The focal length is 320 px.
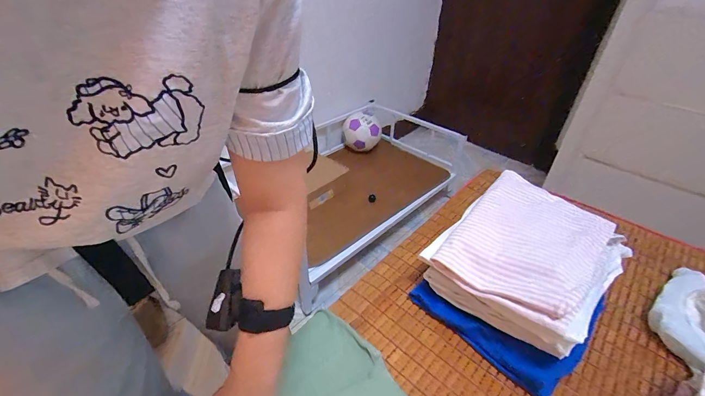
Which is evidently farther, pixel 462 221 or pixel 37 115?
pixel 462 221

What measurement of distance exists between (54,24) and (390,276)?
594 millimetres

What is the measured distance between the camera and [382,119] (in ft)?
6.170

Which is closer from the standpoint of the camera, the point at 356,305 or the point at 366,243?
the point at 356,305

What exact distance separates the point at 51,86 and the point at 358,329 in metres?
0.511

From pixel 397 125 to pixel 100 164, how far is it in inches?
67.67

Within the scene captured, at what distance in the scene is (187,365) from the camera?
0.954m

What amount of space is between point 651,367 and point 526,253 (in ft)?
0.959

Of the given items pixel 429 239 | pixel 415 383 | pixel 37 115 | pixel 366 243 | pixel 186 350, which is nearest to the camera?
pixel 37 115

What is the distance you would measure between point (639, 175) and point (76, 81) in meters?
1.790

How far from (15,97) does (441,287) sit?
21.80 inches

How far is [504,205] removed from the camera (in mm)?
602

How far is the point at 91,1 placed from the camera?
0.548ft

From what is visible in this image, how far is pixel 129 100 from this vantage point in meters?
0.205

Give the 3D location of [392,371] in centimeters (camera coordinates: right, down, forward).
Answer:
(6.2, 27.0, 50.3)

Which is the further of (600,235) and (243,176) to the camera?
(600,235)

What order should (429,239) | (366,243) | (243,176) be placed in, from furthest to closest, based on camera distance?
(366,243), (429,239), (243,176)

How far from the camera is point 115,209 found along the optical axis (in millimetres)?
248

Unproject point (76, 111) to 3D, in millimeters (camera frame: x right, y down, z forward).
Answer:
(-176, -55, 207)

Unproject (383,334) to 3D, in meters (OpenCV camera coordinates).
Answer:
(0.053, 0.233, 0.554)

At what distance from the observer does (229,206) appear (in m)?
0.520

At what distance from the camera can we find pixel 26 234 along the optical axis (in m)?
0.249

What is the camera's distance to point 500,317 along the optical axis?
1.624 feet
